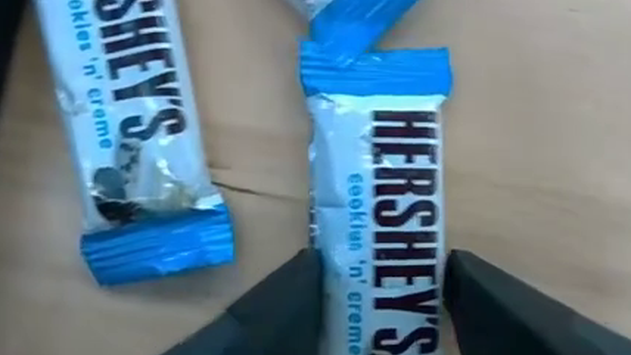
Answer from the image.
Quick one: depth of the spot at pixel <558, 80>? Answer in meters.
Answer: 0.102 m
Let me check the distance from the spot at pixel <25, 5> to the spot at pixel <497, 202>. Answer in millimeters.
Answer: 113 mm
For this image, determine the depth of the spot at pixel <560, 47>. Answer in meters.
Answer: 0.102 m
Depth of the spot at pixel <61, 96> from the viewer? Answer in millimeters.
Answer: 98 mm
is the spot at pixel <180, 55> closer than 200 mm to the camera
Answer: Yep
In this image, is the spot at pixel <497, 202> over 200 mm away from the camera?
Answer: Nope
